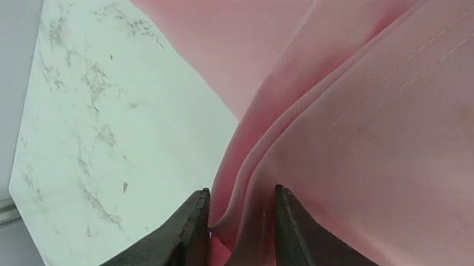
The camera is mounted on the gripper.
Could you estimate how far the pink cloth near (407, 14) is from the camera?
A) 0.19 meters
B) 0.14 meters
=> B) 0.14 meters
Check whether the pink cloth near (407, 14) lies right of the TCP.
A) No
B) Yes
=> B) Yes
